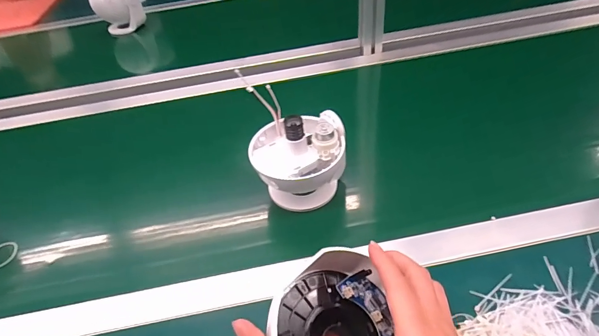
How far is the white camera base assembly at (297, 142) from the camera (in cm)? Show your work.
Opposite edges: (235, 69), (326, 204)
True span ≈ 21.3 cm
Span in the image = sqrt((326 - 235)^2 + (204 - 69)^2) = 163 px
Focal length ≈ 370 px
Depth = focal length * true span / span in the image = 370 * 21.3 / 163 = 48.3 cm
